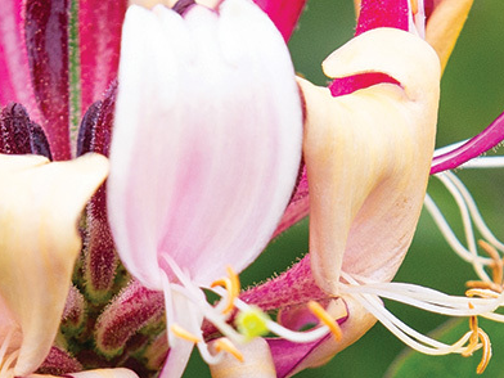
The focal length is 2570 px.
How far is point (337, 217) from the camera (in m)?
0.18
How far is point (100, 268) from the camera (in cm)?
18.8
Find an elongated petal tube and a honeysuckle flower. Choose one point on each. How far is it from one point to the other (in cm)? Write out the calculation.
Elongated petal tube: pixel (202, 140), depth ≈ 17.4 cm
Honeysuckle flower: pixel (76, 154), depth ≈ 18.9 cm
Difference in the image plane ≈ 0.9 cm
Depth difference = 18.9 - 17.4 = 1.5 cm
Distance = √(difference in the image plane² + depth difference²) = √(0.9² + 1.5²) = 1.7 cm
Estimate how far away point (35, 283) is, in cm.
17.4
